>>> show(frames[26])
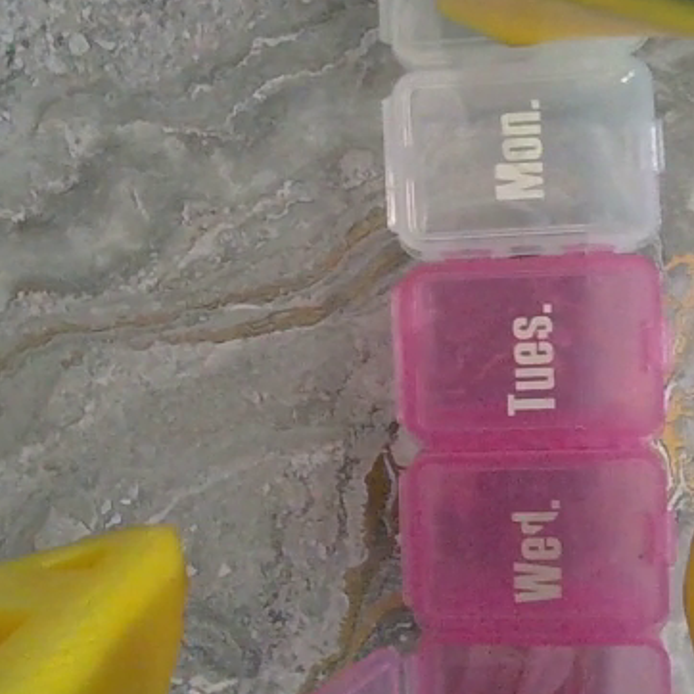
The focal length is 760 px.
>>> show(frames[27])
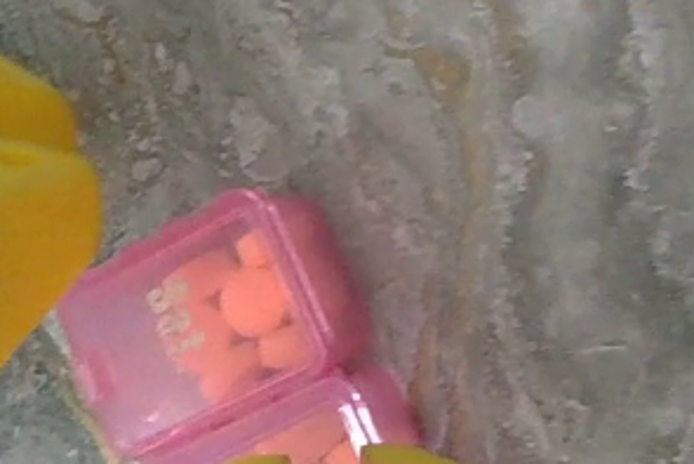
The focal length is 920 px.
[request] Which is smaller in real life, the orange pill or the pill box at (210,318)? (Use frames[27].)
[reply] orange pill
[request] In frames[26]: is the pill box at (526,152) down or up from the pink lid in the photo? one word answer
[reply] up
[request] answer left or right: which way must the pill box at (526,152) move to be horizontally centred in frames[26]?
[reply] left
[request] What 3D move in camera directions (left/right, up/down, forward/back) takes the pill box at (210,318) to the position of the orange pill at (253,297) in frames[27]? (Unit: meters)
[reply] 0.006 right; 0.003 up; 0.001 back
